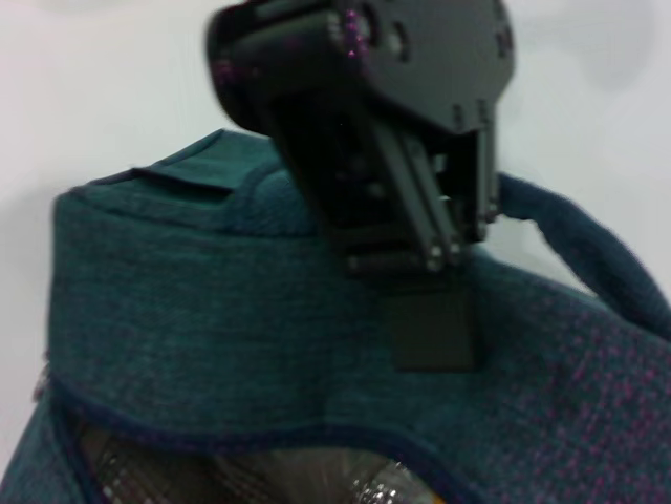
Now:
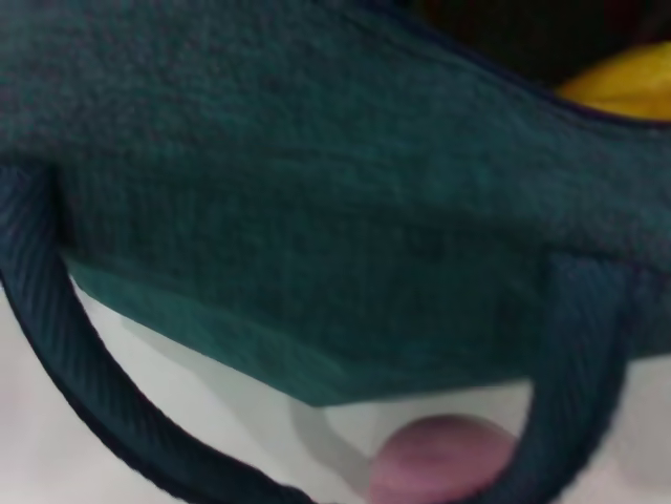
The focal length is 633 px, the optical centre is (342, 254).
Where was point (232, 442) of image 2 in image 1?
out of view
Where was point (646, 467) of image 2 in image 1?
out of view
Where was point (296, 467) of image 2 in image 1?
out of view
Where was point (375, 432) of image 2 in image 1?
out of view
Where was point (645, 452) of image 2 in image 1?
out of view
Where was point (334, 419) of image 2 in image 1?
out of view
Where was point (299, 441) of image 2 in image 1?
out of view
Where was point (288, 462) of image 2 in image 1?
out of view
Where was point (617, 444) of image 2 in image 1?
out of view
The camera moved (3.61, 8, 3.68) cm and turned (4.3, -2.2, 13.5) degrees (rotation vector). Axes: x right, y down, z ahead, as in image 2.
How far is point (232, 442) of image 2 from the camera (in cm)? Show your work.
In image 1: out of view, so can't triangulate
Estimated depth ≈ 26.8 cm
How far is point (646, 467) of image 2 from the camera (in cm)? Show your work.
In image 1: out of view, so can't triangulate
Estimated depth ≈ 24.1 cm
